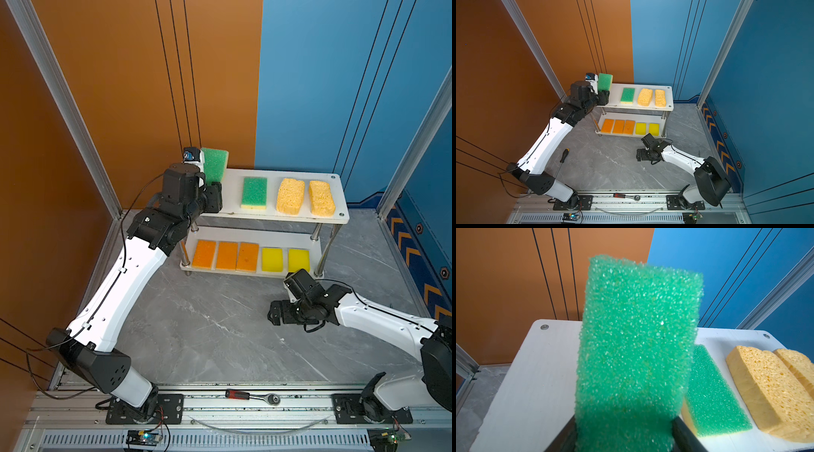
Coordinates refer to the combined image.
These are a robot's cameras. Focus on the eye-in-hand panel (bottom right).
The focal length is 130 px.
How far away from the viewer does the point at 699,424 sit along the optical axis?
14.8 cm

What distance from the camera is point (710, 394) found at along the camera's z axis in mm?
173

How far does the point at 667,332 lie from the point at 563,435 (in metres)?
0.071

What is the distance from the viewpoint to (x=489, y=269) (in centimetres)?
29.7

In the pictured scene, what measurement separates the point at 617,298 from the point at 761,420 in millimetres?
227

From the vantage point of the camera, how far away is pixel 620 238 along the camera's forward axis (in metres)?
0.325

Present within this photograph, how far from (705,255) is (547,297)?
490 mm

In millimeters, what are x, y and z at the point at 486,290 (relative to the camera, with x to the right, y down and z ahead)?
(-394, -123, 325)

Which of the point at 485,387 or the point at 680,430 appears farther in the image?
the point at 485,387

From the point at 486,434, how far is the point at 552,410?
0.182 ft

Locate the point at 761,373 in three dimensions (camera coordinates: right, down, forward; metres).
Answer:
(0.171, 0.043, 0.197)

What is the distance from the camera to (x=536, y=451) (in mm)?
118

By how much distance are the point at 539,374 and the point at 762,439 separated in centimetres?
28.0

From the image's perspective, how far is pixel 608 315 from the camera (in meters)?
0.063

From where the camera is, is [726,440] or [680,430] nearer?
[680,430]

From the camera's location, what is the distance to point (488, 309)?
1.178 feet

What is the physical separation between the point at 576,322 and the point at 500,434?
163mm

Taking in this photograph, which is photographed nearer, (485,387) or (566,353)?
(566,353)

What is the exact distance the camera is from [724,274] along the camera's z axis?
48.6 cm

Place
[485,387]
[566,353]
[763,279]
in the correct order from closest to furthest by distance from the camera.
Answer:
[566,353], [485,387], [763,279]

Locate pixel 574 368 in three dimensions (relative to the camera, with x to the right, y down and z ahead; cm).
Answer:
(-8.3, 3.6, 17.8)

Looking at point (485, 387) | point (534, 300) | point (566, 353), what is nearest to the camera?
point (566, 353)

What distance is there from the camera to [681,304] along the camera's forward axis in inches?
2.61
